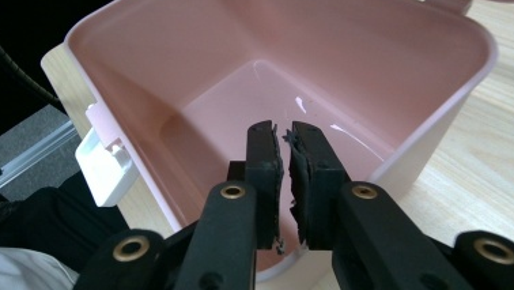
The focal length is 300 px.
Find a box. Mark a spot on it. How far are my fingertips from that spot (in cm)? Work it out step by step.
Where the fingertips would meet: pixel (279, 149), depth ≈ 11.2 cm
Box: pixel (240, 44), depth ≈ 31.2 cm
Forward = object depth − fingertip depth = 31.2 − 11.2 = 20.0 cm
Right of the fingertips ≈ -2.6 cm
Down from the fingertips ≈ -9.6 cm
Straight-line distance = √(forward² + right² + down²) = √(20.0² + (-2.6)² + (-9.6)²) = 22.3 cm
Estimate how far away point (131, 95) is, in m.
0.259
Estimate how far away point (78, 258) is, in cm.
31.2
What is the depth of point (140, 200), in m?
0.260
